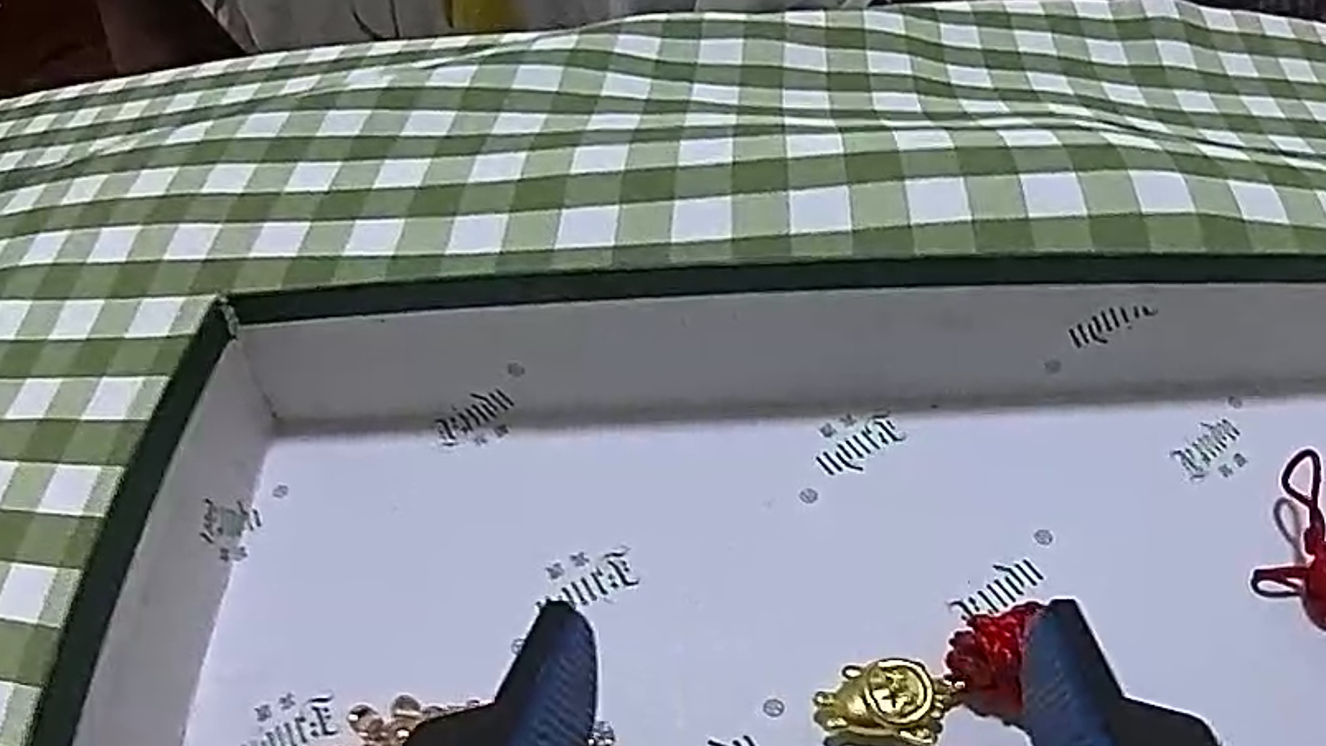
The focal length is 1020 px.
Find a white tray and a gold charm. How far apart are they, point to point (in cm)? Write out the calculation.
White tray: at (771, 489), depth ≈ 19.0 cm
Gold charm: at (898, 705), depth ≈ 15.5 cm
Difference across the image ≈ 3.8 cm
Depth difference = 19.0 - 15.5 = 3.5 cm
Total distance = √(difference across the image² + depth difference²) = √(3.8² + 3.5²) = 5.2 cm
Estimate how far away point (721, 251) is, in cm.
24.3
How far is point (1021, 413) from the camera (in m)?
0.204
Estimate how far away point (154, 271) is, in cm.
23.6
